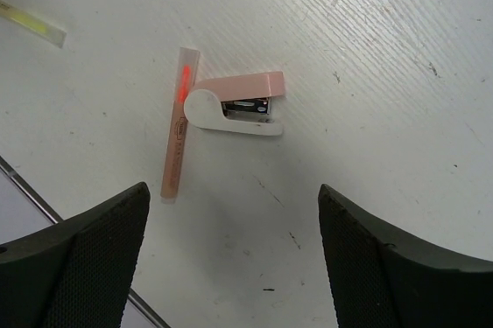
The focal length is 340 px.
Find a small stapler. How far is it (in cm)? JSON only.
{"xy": [232, 103], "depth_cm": 23.0}
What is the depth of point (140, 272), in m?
0.298
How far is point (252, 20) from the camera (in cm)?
23.3
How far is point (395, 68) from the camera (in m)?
0.225
